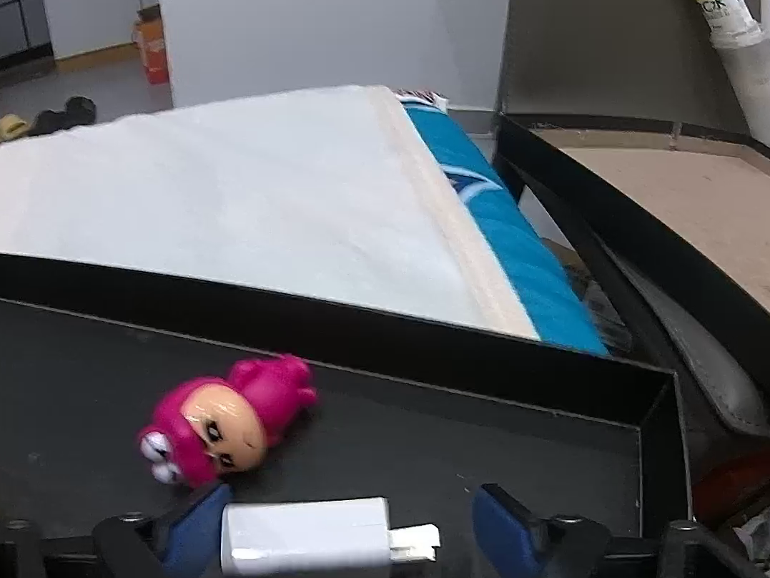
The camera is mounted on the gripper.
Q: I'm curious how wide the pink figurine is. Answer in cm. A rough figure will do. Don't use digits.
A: Three centimetres.
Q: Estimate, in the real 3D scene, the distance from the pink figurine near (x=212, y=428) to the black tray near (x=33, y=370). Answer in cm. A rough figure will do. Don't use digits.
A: Thirteen centimetres.
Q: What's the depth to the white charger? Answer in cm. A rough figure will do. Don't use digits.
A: Fourteen centimetres.
